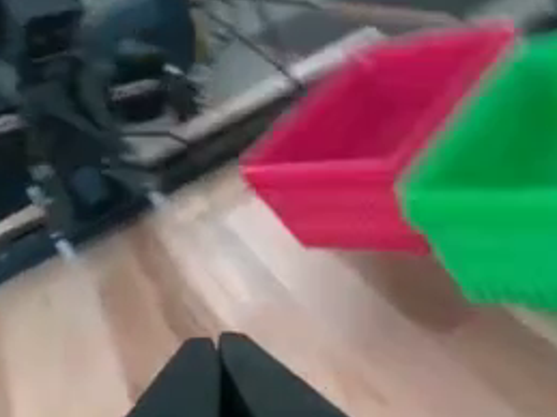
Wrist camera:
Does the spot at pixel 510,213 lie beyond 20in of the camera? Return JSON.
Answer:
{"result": false}
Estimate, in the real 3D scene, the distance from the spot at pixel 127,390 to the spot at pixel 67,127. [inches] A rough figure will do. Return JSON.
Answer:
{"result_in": 9}
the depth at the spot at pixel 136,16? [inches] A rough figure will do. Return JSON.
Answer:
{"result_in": 44}
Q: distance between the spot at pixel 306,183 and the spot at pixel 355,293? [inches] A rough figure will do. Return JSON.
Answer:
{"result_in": 3}
